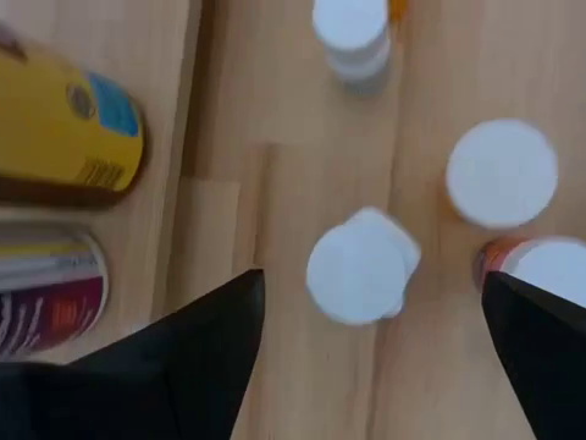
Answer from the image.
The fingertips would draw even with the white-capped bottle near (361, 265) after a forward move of 4.3 centimeters.
